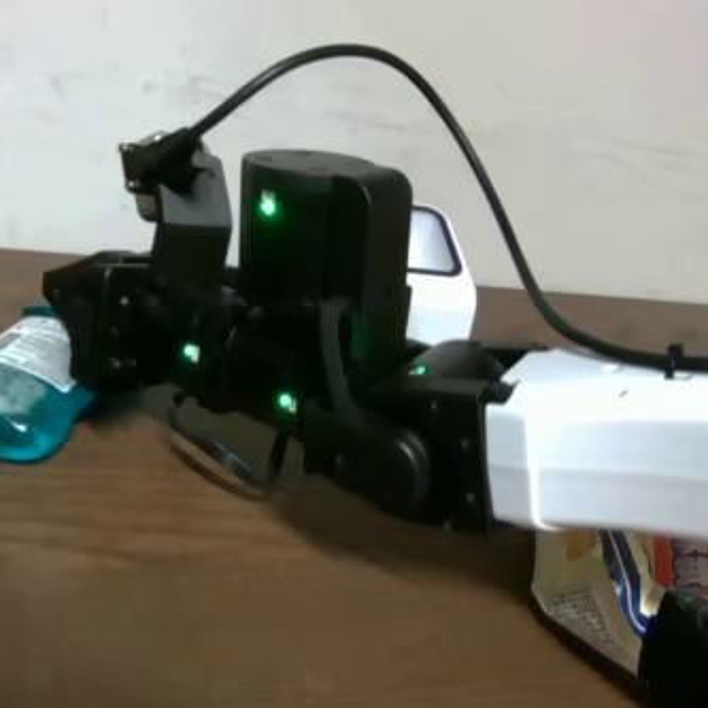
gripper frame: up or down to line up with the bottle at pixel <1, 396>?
down
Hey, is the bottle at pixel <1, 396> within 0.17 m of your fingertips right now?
no
